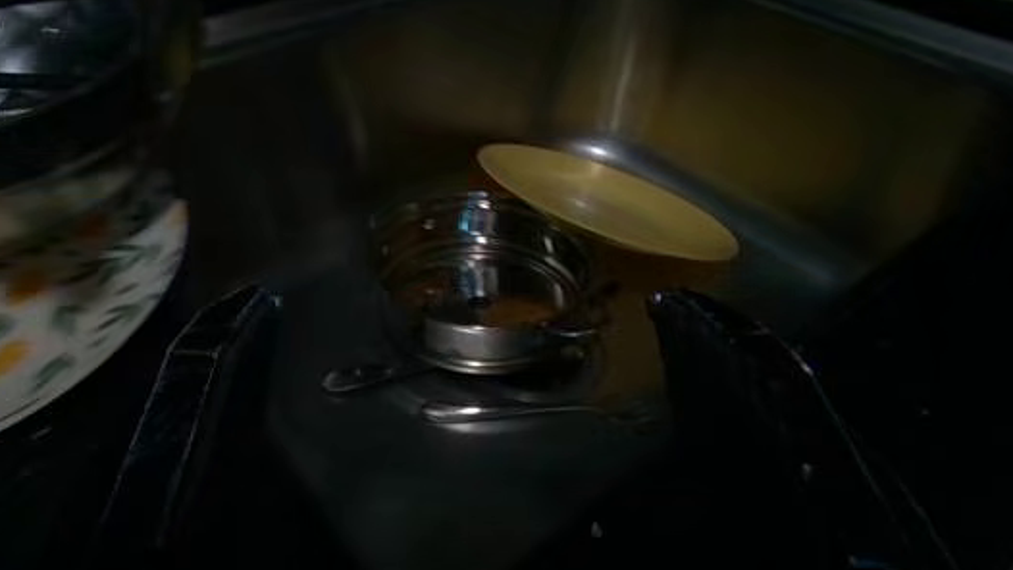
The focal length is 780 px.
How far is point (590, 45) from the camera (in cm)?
65.7
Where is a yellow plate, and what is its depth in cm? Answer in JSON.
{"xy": [596, 199], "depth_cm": 67.0}
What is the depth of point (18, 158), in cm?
21.8
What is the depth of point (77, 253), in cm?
26.6
